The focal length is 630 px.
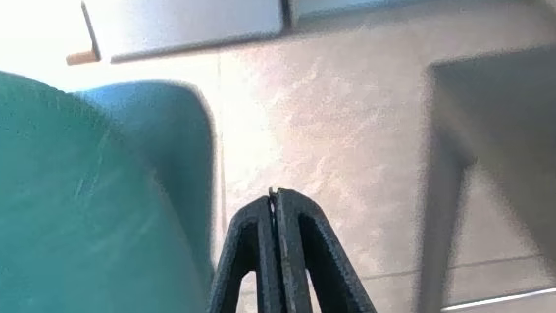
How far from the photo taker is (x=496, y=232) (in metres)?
1.340

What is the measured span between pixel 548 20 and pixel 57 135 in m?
2.053

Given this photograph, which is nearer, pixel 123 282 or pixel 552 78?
pixel 123 282

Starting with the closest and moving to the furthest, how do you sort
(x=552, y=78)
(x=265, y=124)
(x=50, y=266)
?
(x=50, y=266) < (x=552, y=78) < (x=265, y=124)

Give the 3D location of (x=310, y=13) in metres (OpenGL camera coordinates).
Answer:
(0.105, 0.488, -2.281)

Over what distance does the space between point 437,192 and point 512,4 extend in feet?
5.250

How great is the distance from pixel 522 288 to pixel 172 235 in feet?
3.324

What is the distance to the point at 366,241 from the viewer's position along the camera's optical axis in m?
1.358

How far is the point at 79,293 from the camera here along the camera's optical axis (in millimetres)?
320

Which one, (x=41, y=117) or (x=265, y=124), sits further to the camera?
(x=265, y=124)

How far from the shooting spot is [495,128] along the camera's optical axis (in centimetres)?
61.4

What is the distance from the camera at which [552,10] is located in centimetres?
203.7

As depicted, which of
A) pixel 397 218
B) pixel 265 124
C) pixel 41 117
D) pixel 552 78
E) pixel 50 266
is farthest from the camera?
pixel 265 124

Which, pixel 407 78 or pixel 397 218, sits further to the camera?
pixel 407 78

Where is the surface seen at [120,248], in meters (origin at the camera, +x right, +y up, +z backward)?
(-0.083, -0.048, -0.322)

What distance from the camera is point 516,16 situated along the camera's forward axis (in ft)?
6.995

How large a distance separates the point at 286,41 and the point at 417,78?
0.496m

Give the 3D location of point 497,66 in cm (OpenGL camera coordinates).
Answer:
(22.7, 9.1, -69.7)

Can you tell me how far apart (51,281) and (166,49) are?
1947 mm

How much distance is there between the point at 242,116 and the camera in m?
1.847

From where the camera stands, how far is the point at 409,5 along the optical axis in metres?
2.294

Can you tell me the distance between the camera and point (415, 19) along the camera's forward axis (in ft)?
7.246

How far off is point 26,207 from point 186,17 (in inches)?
75.94
